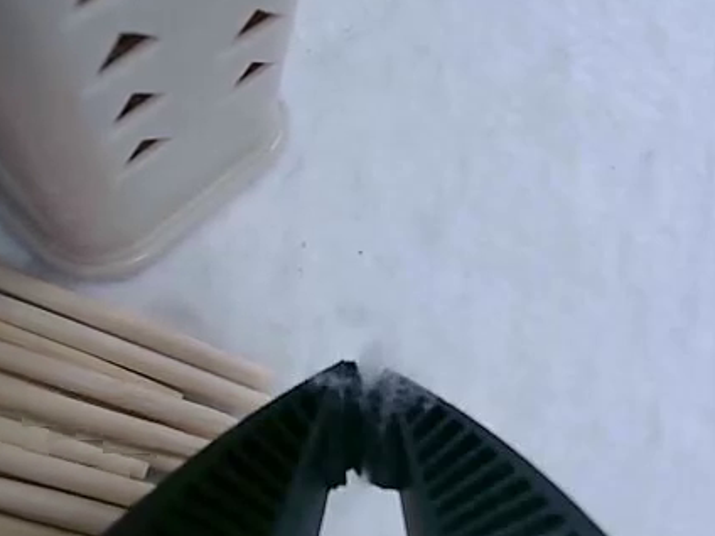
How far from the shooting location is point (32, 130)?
0.412 ft

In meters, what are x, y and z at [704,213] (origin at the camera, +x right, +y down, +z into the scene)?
(0.104, -0.017, 0.222)

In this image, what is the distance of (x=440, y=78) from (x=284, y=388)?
4.06 inches

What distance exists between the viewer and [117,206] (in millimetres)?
161

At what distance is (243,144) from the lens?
0.18m

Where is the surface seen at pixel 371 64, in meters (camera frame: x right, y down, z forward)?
(0.004, -0.059, 0.223)

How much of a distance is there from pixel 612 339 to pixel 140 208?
0.12 meters

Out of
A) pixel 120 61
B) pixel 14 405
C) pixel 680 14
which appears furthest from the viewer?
pixel 680 14

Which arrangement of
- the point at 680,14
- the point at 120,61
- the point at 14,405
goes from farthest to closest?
the point at 680,14 → the point at 14,405 → the point at 120,61

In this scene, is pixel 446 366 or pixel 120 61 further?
pixel 446 366

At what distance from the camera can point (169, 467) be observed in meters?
0.17

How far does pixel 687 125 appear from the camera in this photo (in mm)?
233

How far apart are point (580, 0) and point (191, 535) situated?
212 millimetres

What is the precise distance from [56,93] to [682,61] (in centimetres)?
19.9

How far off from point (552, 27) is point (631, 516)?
0.487 feet

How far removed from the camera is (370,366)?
0.19 metres

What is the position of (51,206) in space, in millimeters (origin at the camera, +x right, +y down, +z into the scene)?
(-60, -12, 156)

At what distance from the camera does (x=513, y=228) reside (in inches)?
8.28

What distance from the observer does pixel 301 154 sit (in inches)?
8.22

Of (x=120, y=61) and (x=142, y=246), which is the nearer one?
(x=120, y=61)

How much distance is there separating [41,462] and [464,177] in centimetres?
12.7

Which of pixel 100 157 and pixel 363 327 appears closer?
pixel 100 157

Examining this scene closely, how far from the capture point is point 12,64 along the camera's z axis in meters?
0.11
